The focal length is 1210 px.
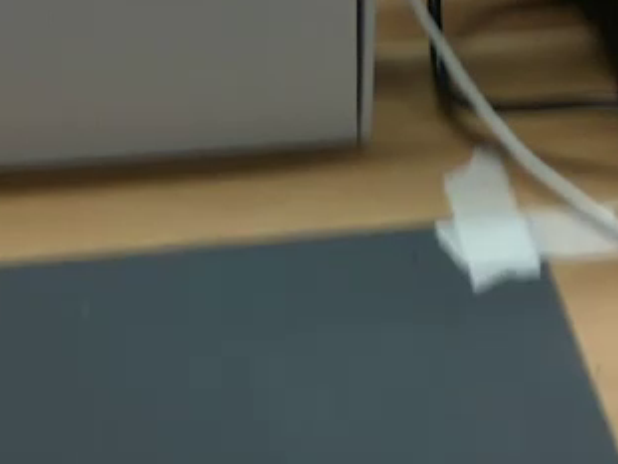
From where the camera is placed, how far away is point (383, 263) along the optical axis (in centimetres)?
48.6

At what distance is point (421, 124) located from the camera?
21.89 inches

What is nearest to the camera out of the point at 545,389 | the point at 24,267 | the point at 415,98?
the point at 545,389

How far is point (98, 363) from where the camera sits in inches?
17.86

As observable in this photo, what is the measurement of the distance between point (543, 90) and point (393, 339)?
0.177m

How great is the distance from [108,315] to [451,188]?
156mm

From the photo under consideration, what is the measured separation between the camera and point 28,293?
0.484 metres

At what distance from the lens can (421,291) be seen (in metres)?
0.472

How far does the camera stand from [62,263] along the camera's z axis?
0.497 meters

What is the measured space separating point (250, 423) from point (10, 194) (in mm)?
175

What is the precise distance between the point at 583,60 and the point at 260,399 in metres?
0.257

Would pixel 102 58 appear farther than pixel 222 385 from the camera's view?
Yes

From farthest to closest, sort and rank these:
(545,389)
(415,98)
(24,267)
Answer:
(415,98) → (24,267) → (545,389)

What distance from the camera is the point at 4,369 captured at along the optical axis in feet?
1.492

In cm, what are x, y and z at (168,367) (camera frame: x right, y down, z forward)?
(-5.2, 5.1, 45.1)

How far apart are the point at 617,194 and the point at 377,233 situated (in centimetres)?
10.5

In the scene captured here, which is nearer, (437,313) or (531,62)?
(437,313)

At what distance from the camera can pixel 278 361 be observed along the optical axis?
44.9 cm

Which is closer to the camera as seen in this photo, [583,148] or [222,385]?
[222,385]

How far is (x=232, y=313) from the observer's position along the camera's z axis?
18.50 inches

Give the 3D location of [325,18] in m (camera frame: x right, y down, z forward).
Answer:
(0.007, -0.087, 0.498)

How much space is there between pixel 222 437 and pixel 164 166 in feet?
0.525

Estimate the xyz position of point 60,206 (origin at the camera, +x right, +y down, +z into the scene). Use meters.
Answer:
(-0.107, -0.011, 0.526)
